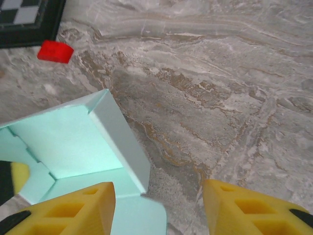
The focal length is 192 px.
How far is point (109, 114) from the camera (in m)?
0.163
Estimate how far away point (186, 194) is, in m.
0.249
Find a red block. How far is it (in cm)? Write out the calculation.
Location: (55, 51)
Edge pixels: (40, 49), (72, 54)
Size in the image = √((72 - 40)² + (54 - 49)²) = 32 px
True size ≈ 5.7 cm
Depth = focal length · true size / size in the image = 192 · 5.7 / 32 = 34.2 cm
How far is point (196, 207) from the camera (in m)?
0.242
